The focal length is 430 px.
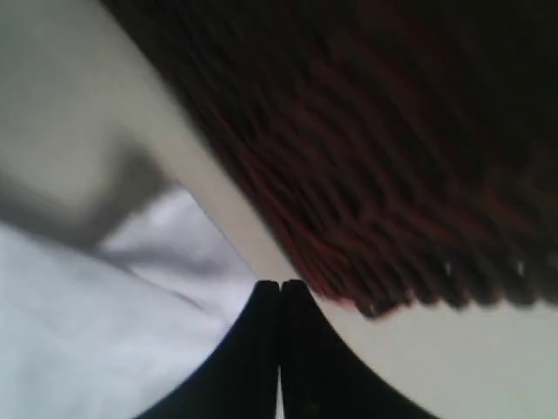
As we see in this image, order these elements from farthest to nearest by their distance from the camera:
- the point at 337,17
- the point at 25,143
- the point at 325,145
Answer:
the point at 25,143 > the point at 325,145 > the point at 337,17

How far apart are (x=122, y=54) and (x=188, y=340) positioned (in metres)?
0.146

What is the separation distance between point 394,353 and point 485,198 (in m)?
0.160

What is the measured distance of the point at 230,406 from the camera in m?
0.063

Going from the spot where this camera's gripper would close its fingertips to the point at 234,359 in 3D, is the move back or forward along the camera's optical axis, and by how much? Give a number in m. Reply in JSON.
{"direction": "back", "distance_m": 0.042}

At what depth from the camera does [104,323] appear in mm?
194

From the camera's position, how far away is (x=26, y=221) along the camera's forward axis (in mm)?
191

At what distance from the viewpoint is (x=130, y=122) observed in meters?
0.216

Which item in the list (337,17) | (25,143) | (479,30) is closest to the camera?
(479,30)

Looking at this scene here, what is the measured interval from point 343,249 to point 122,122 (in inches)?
4.88

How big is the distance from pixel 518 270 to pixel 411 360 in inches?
5.69

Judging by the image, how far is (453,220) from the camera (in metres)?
0.129

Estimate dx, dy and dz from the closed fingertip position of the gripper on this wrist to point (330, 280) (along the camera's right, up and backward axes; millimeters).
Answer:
(25, -10, -94)

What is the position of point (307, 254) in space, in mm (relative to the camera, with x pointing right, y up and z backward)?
(15, -31, -215)

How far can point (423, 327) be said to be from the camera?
0.259 meters

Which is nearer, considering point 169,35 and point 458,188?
point 458,188

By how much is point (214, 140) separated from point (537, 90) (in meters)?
0.158

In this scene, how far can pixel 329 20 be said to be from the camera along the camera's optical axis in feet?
0.386

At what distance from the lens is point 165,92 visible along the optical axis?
0.226 m

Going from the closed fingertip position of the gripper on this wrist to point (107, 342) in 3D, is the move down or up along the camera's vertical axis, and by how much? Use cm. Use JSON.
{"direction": "down", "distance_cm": 3.3}

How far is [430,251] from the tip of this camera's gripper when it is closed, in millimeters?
60

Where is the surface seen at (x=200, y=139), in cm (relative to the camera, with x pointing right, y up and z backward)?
(-4.1, 2.8, -22.9)

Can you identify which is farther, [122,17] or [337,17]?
[122,17]

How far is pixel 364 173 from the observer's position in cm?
14.5

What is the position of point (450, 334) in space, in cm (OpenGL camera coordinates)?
(10.6, -8.7, -26.5)

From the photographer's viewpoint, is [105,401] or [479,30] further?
[105,401]

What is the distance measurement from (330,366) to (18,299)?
6.37 inches
